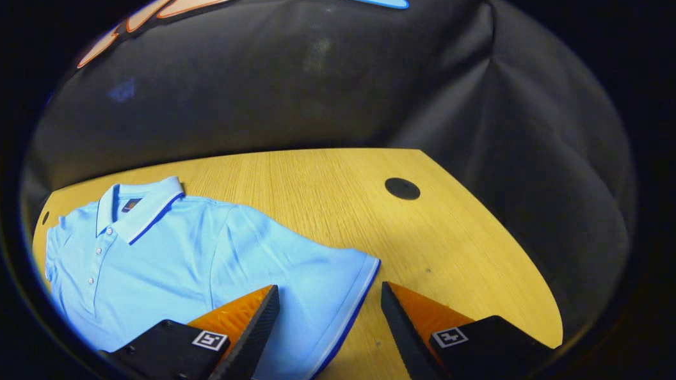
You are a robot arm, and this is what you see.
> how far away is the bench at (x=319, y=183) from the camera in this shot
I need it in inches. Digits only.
10.9
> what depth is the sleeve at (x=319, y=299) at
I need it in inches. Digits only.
5.5
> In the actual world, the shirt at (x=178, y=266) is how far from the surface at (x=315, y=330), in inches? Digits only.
5.3
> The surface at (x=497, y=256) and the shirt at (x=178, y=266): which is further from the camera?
surface at (x=497, y=256)
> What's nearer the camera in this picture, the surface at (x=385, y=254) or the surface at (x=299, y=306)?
surface at (x=299, y=306)
